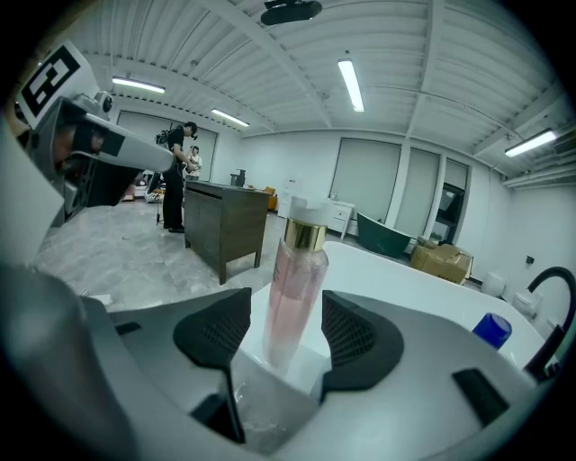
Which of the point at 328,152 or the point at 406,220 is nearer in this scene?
the point at 406,220

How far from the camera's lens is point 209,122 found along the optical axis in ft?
11.921

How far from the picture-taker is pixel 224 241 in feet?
3.034

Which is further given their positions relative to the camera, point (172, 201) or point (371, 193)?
point (371, 193)

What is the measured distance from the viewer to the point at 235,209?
915 mm

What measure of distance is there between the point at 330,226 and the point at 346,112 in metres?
2.652

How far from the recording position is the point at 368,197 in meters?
2.988

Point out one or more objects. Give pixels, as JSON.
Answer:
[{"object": "bottle", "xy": [294, 288]}]

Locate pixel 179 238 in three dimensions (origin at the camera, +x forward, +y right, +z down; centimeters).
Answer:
(150.0, -143.2, 18.5)

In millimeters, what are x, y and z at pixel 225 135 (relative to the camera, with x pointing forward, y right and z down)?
(4305, -2371, -3334)

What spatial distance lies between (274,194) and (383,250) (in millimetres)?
3462

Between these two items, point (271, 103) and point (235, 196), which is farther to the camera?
point (271, 103)

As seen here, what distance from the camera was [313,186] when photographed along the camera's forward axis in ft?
11.999

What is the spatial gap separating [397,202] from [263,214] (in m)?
3.070

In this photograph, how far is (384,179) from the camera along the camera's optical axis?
8.945 ft

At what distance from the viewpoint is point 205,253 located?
109.1 cm

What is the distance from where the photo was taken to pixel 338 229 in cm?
293.0

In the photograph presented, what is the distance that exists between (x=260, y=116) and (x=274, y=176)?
73.30 inches
